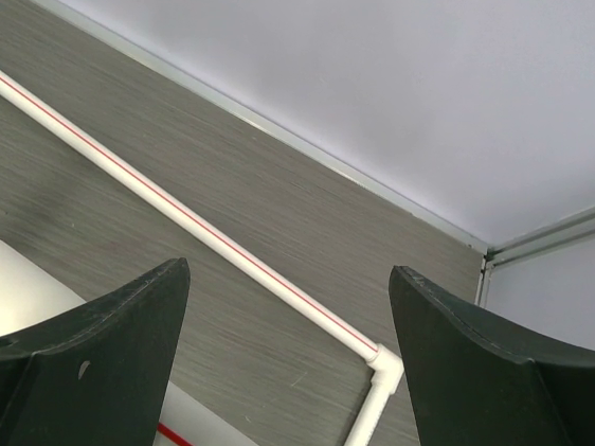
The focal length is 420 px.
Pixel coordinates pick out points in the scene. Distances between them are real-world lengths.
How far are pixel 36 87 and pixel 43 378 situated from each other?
61.1cm

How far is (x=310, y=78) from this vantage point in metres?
0.576

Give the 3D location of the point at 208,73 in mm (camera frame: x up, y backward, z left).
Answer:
(230, -635, 138)

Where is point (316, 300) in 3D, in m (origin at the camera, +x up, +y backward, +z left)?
(-0.107, -0.578, -0.025)

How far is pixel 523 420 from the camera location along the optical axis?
2.44 inches

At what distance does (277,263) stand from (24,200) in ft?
1.068

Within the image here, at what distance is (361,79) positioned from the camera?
547 millimetres

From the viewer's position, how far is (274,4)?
0.499 meters

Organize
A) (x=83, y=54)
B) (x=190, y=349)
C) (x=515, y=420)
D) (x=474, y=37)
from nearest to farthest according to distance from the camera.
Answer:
(x=515, y=420) < (x=474, y=37) < (x=190, y=349) < (x=83, y=54)

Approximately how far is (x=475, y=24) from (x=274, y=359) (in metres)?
0.451

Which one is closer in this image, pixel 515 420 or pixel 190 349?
pixel 515 420

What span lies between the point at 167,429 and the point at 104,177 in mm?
479

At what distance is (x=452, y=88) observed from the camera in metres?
0.508

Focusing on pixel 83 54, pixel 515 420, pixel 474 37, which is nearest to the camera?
pixel 515 420

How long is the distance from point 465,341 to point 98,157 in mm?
535

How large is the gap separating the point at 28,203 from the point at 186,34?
0.313 metres

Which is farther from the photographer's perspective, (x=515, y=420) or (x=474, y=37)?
(x=474, y=37)

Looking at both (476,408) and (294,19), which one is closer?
(476,408)

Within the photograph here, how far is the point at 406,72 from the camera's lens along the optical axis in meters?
0.513

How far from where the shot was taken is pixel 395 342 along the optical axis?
1.958ft

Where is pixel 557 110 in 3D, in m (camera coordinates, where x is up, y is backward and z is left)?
(0.131, -0.483, -0.304)

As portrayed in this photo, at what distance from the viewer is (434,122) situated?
1.843 ft

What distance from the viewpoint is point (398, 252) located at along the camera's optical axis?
654 mm
